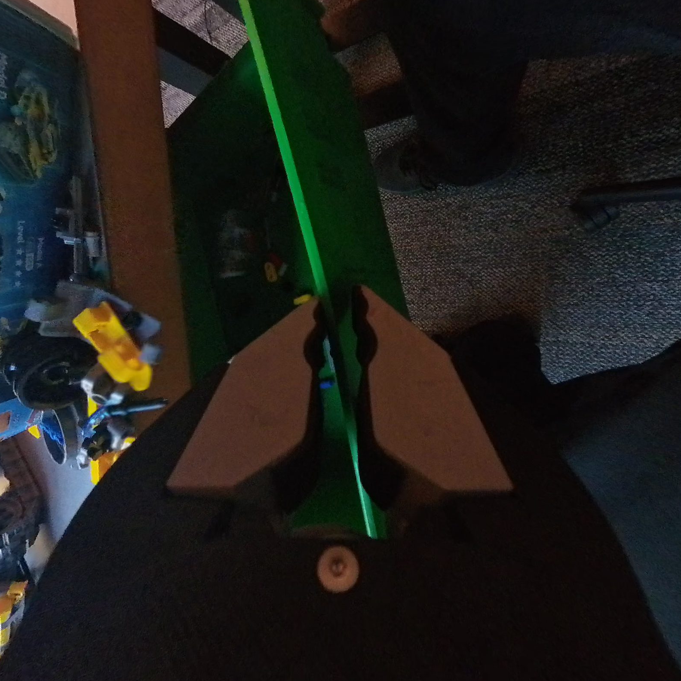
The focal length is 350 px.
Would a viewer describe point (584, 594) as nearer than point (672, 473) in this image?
Yes

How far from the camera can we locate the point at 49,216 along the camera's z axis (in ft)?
0.440

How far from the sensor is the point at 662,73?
502 mm

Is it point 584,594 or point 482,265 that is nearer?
point 584,594

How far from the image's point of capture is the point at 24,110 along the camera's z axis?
11.4 centimetres

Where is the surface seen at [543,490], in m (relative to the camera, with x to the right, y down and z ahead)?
(0.038, 0.027, 0.065)

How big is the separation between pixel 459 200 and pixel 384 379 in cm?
70.9

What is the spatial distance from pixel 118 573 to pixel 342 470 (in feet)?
0.594

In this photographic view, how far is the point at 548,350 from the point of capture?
65.0 cm

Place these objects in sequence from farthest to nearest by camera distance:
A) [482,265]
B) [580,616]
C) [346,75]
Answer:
[482,265] > [346,75] > [580,616]

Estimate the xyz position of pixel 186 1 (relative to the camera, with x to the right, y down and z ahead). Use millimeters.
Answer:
(-464, -1031, 1007)

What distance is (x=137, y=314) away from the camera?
14.6 centimetres

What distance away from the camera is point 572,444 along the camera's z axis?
0.724 feet

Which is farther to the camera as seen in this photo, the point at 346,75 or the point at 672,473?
the point at 346,75

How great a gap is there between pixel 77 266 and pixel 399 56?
43.7 cm

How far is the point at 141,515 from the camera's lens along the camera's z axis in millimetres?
62

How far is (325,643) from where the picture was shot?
0.147ft

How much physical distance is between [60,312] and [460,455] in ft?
0.532

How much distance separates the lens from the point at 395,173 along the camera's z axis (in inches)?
27.58

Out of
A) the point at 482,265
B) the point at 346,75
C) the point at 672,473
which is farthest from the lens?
the point at 482,265

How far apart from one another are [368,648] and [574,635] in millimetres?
26

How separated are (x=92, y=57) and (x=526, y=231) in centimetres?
67.9

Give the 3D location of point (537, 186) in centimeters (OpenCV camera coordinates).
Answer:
(35.7, -28.3, 61.4)
